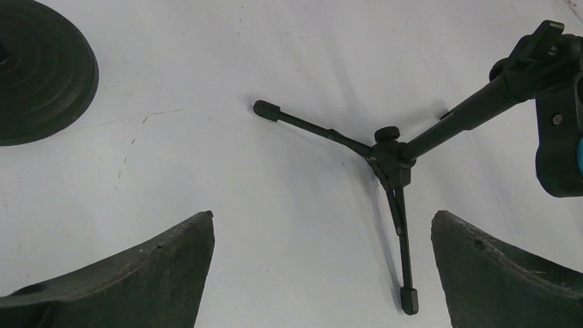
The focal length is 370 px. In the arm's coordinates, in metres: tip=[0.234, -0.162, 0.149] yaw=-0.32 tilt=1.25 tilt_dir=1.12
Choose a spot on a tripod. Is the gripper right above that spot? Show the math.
Tripod: at (389, 152)
Spot straight below the gripper: (255, 263)
Error right in the image ≈ 0.095 m
Error up in the image ≈ 0.086 m
Image right, in the arm's axes = (cos(yaw), sin(yaw)) = (cos(-0.32), sin(-0.32)) = (0.949, -0.315)
Image up, in the arm's axes = (-sin(yaw), cos(yaw)) = (0.315, 0.949)
Move = error right × image right + error up × image up = 0.095 × (0.949, -0.315) + 0.086 × (0.315, 0.949) = (0.117, 0.052) m
Target = tip + move = (0.234, -0.162) + (0.117, 0.052) = (0.351, -0.110) m
Length of the move = √(0.117² + 0.052²) = 0.128 m
Lined up (within 0.02 m)? 0.128 ≥ 0.02, so no
